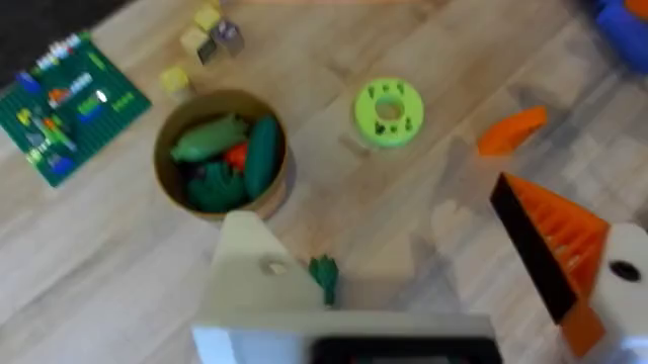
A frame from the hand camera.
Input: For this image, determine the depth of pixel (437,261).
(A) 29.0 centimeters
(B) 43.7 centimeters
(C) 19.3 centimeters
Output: B
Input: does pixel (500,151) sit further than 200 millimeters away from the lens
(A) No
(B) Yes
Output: B
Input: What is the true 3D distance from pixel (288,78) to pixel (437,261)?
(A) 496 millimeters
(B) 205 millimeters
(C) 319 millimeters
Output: C
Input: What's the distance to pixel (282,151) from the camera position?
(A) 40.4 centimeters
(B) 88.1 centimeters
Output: A
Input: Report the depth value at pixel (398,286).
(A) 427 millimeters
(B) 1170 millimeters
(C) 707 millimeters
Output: A
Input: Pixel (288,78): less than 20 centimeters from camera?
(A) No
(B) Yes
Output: A
